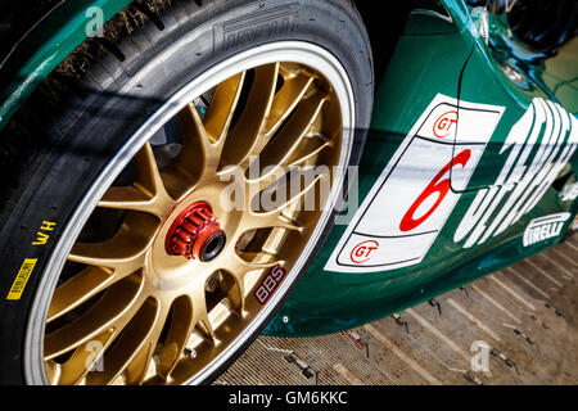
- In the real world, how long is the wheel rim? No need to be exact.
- 50cm.
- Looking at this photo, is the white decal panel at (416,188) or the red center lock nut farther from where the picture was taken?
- The white decal panel.
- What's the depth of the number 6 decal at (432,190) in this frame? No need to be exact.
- 120cm.
